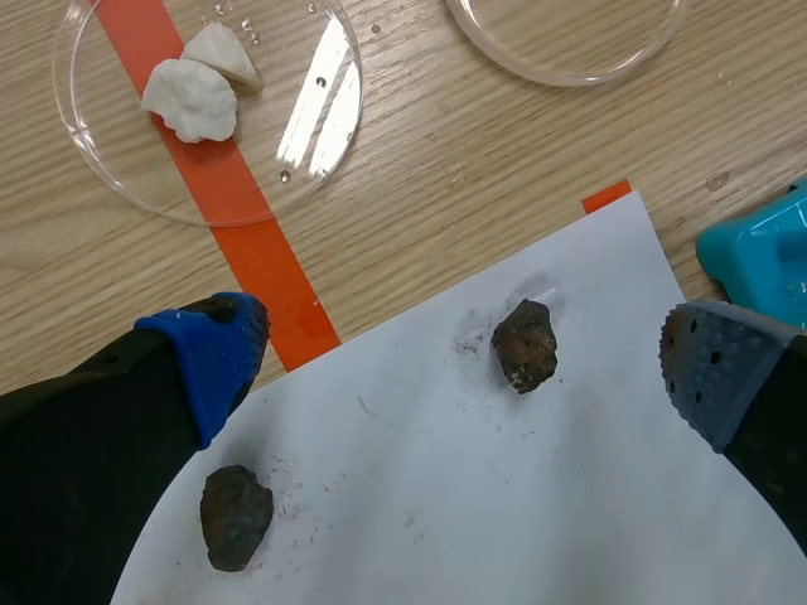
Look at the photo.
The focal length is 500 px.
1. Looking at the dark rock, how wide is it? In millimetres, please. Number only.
19
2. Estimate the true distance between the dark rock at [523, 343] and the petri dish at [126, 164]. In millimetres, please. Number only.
137
